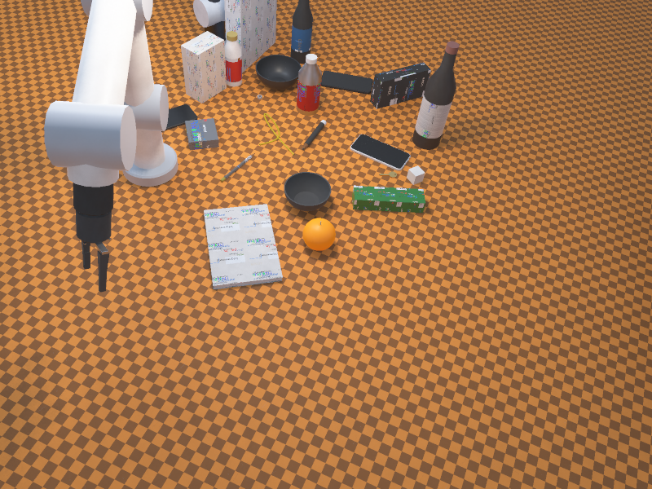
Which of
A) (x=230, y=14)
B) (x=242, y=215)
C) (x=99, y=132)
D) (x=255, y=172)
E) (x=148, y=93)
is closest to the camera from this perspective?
(x=99, y=132)

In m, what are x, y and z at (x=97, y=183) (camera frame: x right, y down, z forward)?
(-0.364, -0.097, 0.951)

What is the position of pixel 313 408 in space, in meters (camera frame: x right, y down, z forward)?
(-0.024, 0.313, 1.135)

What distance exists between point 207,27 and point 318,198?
686mm

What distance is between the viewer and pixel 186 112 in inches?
64.37

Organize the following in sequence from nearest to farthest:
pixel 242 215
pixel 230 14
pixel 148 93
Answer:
pixel 148 93, pixel 242 215, pixel 230 14

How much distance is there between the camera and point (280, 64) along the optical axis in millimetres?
1781

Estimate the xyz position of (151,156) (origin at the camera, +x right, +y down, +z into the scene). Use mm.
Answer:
(-415, -209, 1422)

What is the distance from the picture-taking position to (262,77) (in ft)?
5.546

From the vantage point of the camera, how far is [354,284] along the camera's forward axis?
1.329 metres

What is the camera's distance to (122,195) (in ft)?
4.702

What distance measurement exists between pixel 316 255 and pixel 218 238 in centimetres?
22.6

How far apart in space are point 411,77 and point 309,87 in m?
0.310

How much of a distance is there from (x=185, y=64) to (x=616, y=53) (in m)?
1.454

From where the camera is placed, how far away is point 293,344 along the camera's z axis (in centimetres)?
121.9

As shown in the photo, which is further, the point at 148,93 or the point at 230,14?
the point at 230,14

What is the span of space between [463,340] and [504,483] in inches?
11.65

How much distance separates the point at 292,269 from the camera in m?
1.339

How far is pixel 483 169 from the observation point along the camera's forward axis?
160.8 centimetres

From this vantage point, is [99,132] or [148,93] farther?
[148,93]

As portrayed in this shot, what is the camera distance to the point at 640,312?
4.432 ft

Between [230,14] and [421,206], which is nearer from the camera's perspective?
[421,206]

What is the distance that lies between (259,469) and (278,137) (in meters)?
0.882
